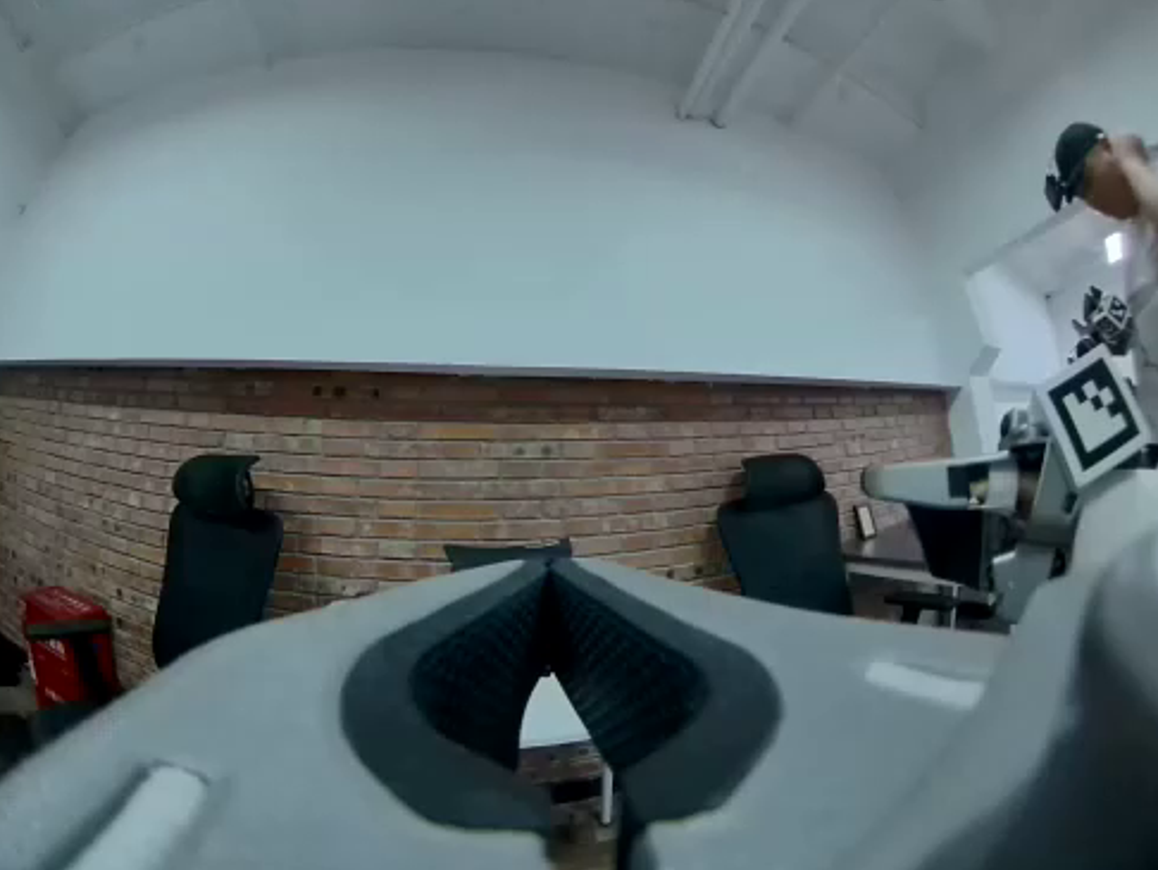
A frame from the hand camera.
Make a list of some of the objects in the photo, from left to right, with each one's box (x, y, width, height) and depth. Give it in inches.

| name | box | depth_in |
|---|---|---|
| black office chair | [443, 539, 129, 33] | 28.8 |
| black office chair | [717, 455, 136, 160] | 39.3 |

